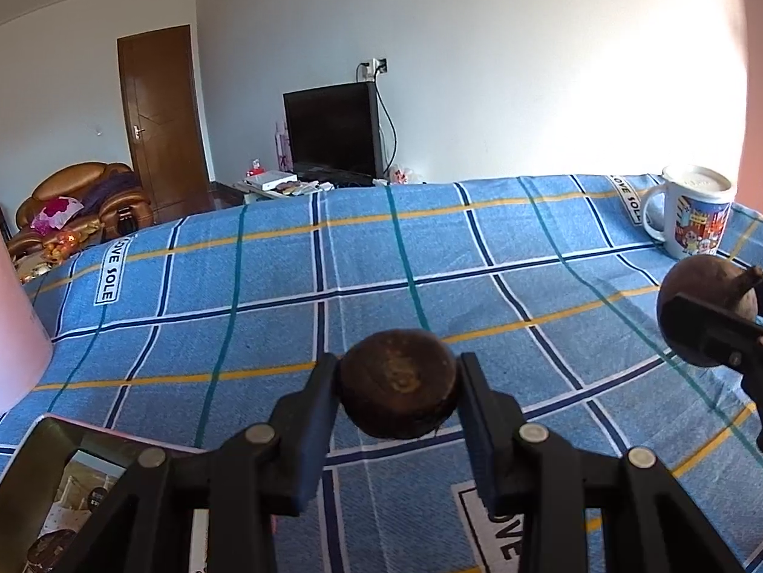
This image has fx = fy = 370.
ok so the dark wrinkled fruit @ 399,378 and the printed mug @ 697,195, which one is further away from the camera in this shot printed mug
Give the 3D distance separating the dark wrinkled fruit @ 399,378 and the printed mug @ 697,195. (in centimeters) 37.8
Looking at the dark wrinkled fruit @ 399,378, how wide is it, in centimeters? 3.4
